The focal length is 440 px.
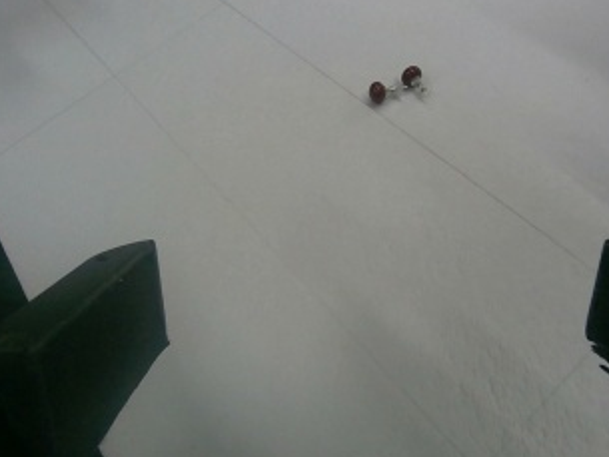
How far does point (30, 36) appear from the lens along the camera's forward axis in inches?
13.09

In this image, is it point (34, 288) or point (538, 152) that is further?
point (34, 288)

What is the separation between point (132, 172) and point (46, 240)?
0.188 feet

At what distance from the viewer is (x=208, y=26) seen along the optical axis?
298 mm

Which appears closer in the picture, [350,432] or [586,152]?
[350,432]

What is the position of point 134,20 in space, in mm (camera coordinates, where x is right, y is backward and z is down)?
(-121, -318, -149)

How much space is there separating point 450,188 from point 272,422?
13.1cm

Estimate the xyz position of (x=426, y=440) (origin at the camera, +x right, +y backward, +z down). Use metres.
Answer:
(0.046, -0.159, 0.079)

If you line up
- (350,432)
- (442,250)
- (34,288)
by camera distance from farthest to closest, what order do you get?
1. (34,288)
2. (442,250)
3. (350,432)

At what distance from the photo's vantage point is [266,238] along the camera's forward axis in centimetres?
21.4

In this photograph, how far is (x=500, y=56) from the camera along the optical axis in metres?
0.234

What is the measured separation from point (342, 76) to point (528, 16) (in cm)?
11.4

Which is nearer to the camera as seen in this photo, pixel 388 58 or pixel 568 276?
pixel 568 276

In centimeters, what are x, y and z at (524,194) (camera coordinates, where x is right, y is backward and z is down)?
(10.2, -19.4, -1.6)

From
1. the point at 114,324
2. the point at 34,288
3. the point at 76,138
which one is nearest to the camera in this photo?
the point at 114,324

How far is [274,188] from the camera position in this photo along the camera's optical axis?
0.226 m

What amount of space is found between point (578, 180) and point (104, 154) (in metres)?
0.255

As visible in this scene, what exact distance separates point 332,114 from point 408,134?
0.044 meters

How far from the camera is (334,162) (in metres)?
0.225

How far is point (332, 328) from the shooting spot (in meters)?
0.186

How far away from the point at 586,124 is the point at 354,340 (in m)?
0.155

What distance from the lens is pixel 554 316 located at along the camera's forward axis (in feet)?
0.551

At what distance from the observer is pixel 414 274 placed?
18.9 cm
